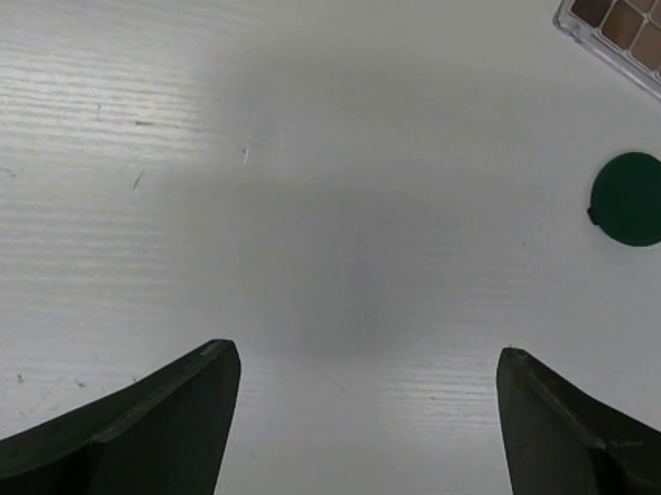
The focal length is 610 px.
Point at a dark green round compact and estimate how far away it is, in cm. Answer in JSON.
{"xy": [633, 191], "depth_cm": 33.8}
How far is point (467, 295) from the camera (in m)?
0.335
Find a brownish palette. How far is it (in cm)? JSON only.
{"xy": [627, 8], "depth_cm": 30.9}
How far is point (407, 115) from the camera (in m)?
0.301
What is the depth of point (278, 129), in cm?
28.8
